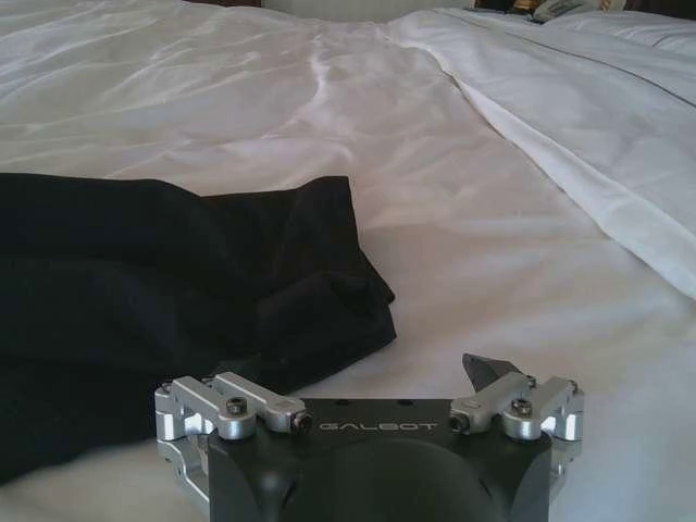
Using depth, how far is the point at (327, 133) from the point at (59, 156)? Approx. 277 mm
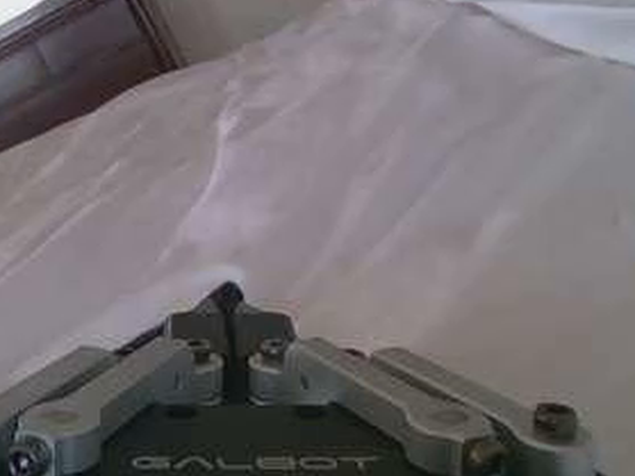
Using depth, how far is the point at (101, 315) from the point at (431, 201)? Approx. 210 mm
